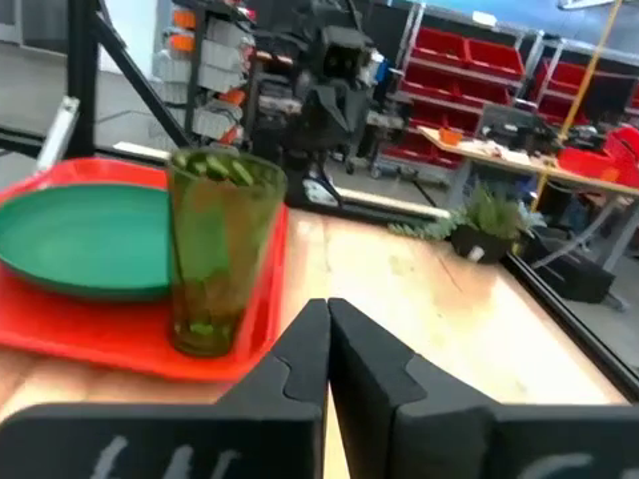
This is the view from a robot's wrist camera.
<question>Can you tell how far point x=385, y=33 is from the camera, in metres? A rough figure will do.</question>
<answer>From where the picture was taken, point x=385, y=33 is about 4.04 metres away.</answer>
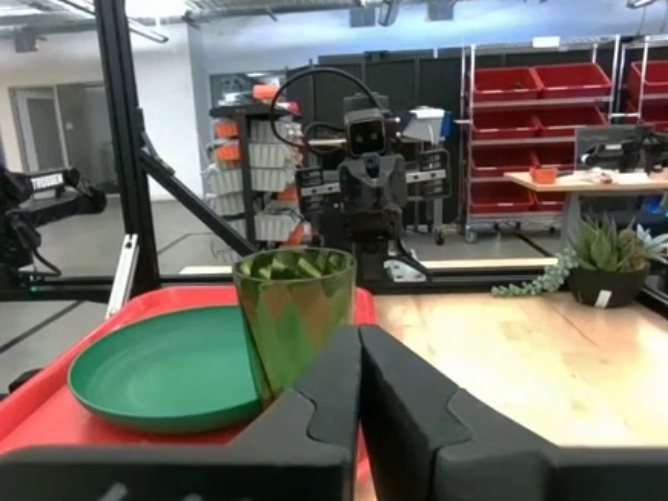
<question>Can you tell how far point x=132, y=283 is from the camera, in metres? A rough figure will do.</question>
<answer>From where the picture was taken, point x=132, y=283 is about 0.74 metres away.</answer>
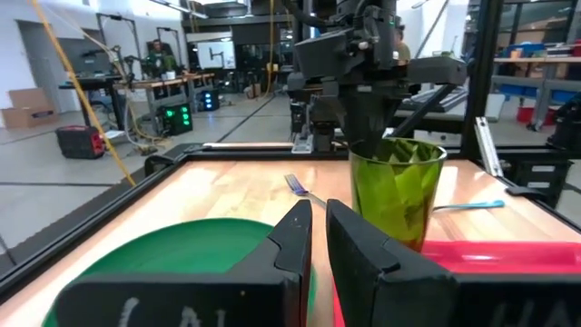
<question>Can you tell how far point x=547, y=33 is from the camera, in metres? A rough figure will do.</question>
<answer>From where the picture was taken, point x=547, y=33 is about 3.95 metres away.</answer>
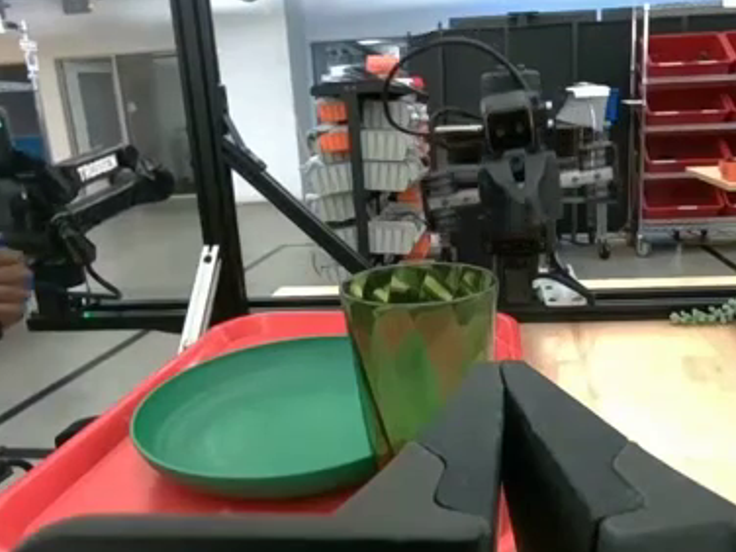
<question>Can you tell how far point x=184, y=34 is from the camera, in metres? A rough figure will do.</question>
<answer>From where the picture was taken, point x=184, y=34 is about 0.76 metres away.</answer>
